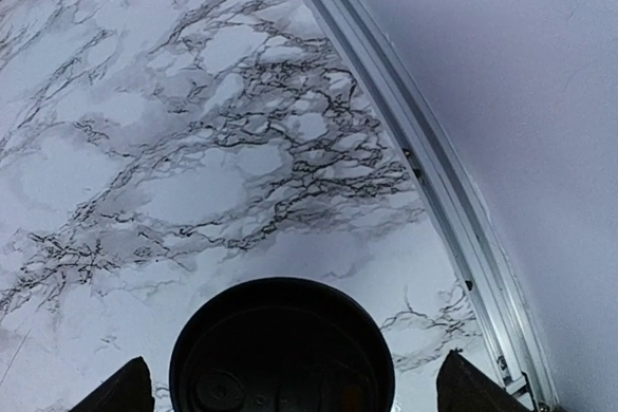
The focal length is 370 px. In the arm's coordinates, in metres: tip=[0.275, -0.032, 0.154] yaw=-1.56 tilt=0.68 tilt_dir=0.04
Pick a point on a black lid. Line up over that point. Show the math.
Black lid: pixel (282, 369)
Where the gripper would land: (296, 364)
Gap right in the image ≈ -0.005 m
Gap up in the image ≈ -0.002 m
Image right, in the arm's axes = (cos(yaw), sin(yaw)) = (cos(-1.56), sin(-1.56)) = (0.011, -1.000)
Image up, in the arm's axes = (-sin(yaw), cos(yaw)) = (1.000, 0.011)
Move = gap right * image right + gap up * image up = -0.005 * (0.011, -1.000) + (-0.002) * (1.000, 0.011) = (-0.002, 0.005) m
Goal = tip + move = (0.275, -0.032) + (-0.002, 0.005) = (0.273, -0.027) m
Distance to move = sqrt((-0.002)^2 + 0.005^2) = 0.005 m
Already lined up (within 0.02 m)? 0.005 < 0.02, so yes
